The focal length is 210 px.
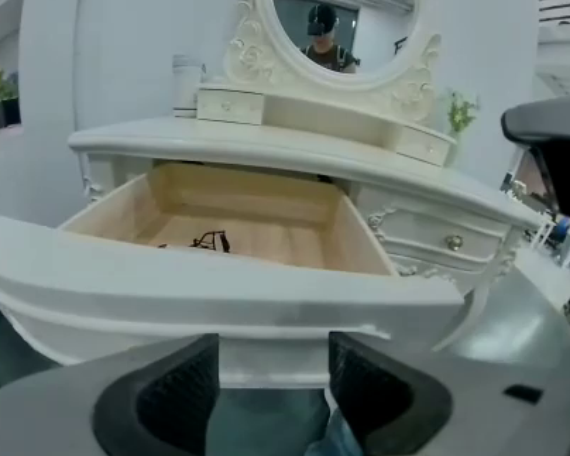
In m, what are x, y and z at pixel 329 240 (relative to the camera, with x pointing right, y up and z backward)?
(0.073, -0.021, -0.346)

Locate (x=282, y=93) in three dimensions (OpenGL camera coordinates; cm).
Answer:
(-0.3, 33.3, -47.5)

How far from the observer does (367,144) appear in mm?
580

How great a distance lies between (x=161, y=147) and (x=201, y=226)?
0.138 m

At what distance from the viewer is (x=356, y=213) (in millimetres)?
268

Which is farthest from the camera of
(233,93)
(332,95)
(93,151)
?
(332,95)

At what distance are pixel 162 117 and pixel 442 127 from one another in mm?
878

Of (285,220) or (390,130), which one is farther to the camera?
(390,130)

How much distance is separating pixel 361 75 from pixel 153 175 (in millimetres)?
621

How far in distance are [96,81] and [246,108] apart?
0.654 meters

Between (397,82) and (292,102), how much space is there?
1.105ft

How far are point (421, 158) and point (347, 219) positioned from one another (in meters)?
0.440

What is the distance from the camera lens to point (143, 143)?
0.242 metres

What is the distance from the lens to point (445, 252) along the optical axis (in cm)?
35.1

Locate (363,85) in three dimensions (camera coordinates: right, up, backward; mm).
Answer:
(237, 424, -546)

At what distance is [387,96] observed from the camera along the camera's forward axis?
566mm

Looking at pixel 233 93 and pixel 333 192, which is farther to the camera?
pixel 233 93

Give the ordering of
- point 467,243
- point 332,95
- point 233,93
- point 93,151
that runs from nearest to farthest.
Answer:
point 93,151
point 467,243
point 233,93
point 332,95

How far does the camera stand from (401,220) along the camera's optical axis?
33.8 cm

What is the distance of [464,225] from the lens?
325mm

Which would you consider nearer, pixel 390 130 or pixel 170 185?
pixel 170 185

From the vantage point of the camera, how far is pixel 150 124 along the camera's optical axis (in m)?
0.352

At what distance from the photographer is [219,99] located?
47.2cm
